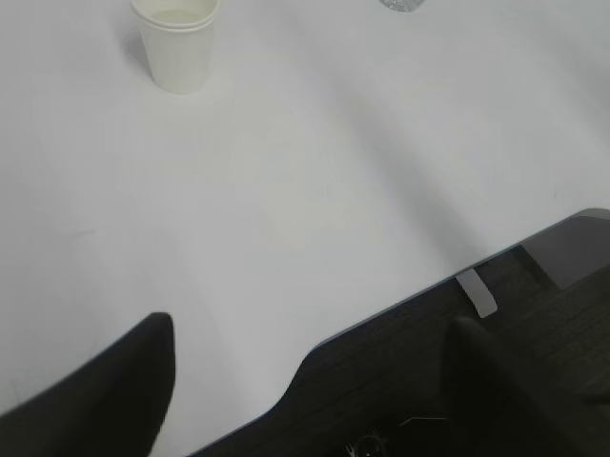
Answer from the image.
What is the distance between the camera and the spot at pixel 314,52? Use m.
Approx. 0.476 m.
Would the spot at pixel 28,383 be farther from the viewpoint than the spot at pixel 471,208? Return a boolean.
False
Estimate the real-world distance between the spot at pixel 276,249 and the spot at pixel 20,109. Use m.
Approx. 0.242 m.
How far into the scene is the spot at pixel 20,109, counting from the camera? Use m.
Approx. 0.386 m.
